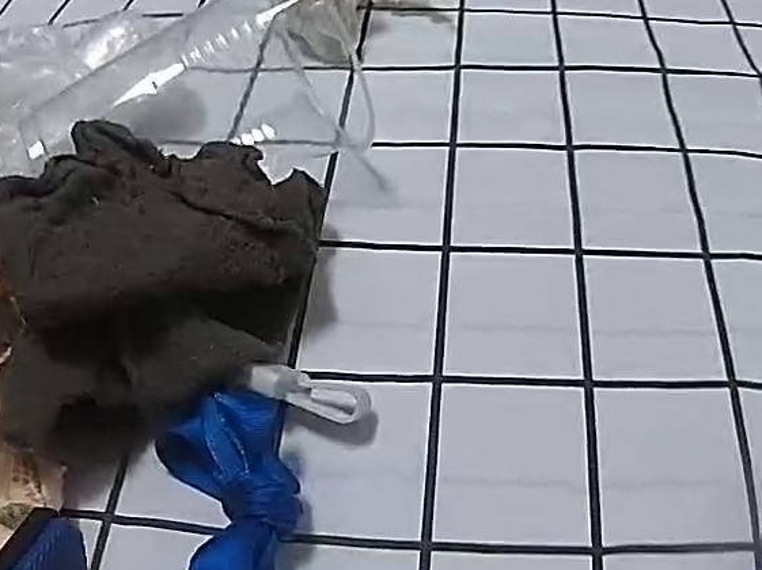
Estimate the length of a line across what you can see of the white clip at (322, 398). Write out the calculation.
Physical size: about 3.3 cm
Opposite edges: (241, 376), (370, 412)
Size in pixels = sqrt((370 - 241)^2 + (412 - 376)^2) = 134 px
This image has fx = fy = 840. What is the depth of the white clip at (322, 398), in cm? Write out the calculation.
Depth = focal length * physical size / size in pixels = 840 * 3.3 / 134 = 20.7 cm
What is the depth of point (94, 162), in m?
0.20
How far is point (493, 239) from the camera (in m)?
0.25
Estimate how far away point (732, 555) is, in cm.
17.9
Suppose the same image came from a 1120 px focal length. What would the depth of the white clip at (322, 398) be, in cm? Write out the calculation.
Depth = focal length * physical size / size in pixels = 1120 * 3.3 / 134 = 27.6 cm
